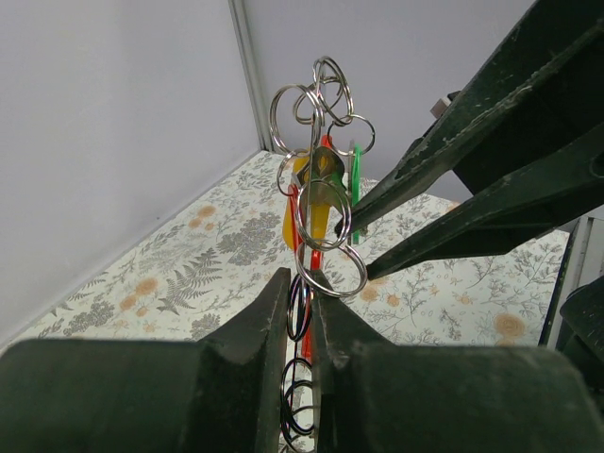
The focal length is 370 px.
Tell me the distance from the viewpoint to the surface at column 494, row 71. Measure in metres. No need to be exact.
Approximately 0.12 m.

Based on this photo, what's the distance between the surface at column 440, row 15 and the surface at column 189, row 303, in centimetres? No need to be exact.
Approximately 63 cm.

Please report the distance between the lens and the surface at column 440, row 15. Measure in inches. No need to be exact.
Approximately 23 in.

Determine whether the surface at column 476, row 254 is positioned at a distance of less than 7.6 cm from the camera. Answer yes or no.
No.

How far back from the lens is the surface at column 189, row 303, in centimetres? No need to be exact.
Approximately 62 cm.

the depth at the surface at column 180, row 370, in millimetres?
Approximately 34 mm.

